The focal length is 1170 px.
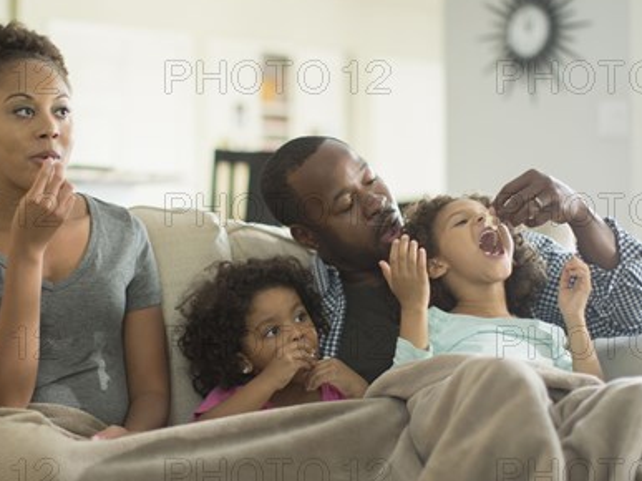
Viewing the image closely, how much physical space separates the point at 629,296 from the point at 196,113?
668 cm

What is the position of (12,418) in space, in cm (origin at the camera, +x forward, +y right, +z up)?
(167, -44, -25)

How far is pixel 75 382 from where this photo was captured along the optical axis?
1970mm

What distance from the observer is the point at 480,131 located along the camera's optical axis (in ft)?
17.2

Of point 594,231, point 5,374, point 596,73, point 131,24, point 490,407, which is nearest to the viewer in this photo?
point 490,407

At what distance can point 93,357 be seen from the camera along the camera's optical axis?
2.00 metres

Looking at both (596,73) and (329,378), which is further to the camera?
(596,73)

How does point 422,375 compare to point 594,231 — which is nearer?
point 422,375

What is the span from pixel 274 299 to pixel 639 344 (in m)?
0.67

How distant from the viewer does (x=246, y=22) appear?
8.89m

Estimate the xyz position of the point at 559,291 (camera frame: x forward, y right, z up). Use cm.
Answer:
(210, 43, -9)

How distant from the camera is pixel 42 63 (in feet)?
6.71

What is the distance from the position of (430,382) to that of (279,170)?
0.68 metres

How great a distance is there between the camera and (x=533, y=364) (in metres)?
1.72

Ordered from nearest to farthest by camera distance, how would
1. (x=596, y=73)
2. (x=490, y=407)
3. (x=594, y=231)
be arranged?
(x=490, y=407), (x=594, y=231), (x=596, y=73)

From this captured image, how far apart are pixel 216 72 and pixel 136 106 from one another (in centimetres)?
78

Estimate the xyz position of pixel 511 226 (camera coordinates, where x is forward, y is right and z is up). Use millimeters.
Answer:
(2136, 347, 26)

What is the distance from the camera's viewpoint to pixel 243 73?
9130mm

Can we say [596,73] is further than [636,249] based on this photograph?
Yes

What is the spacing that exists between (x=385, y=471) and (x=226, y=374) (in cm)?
51

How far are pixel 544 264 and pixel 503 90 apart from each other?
3006 mm

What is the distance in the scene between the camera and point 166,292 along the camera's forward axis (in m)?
2.18

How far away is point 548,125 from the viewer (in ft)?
16.2
